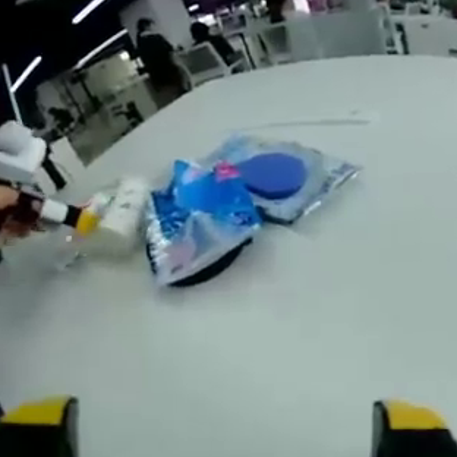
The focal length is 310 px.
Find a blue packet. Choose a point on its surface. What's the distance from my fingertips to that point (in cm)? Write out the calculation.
Where the fingertips would meet: pixel (246, 394), depth ≈ 12.8 cm
Blue packet: pixel (201, 217), depth ≈ 23.6 cm
Ahead = object depth − fingertip depth = 23.6 − 12.8 = 10.8 cm
Right of the fingertips ≈ -2.6 cm
Down from the fingertips ≈ -9.5 cm
Total distance = √(ahead² + right² + down²) = √(10.8² + (-2.6)² + (-9.5)²) = 14.6 cm
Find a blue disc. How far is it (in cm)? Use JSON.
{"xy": [273, 176], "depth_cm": 33.6}
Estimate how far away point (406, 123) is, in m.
0.350
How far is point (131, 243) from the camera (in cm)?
34.7
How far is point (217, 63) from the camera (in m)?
2.349
